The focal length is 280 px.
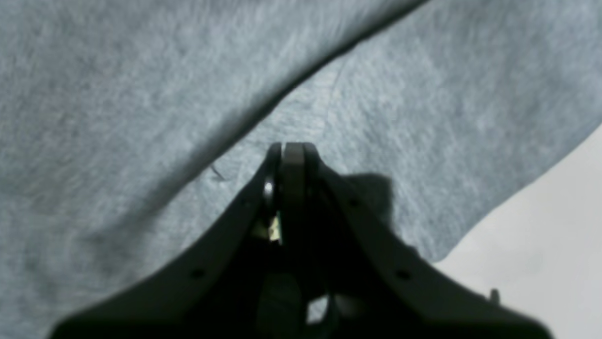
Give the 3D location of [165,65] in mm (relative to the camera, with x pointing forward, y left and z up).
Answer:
(131, 65, 50)

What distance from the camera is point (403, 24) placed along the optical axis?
0.14 metres

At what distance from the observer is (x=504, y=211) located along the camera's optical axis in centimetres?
14.0

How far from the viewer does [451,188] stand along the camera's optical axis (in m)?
0.14

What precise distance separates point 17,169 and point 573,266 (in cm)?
28.3

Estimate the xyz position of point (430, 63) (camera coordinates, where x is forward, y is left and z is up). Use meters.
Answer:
(0.138, -0.065, 0.053)

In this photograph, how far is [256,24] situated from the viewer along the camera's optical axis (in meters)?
0.13

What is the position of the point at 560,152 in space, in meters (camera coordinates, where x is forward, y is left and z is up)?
(0.140, -0.132, 0.008)

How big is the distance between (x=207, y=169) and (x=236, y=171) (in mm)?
15

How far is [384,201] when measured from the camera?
0.14 meters

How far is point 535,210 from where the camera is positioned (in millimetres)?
141

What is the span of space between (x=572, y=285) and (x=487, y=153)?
3.34 inches

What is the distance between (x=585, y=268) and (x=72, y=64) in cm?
27.7

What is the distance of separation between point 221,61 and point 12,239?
13.4 centimetres

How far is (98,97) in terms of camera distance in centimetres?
13.0

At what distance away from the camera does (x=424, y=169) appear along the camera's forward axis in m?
0.14

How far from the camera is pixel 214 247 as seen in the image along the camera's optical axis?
6.6 centimetres
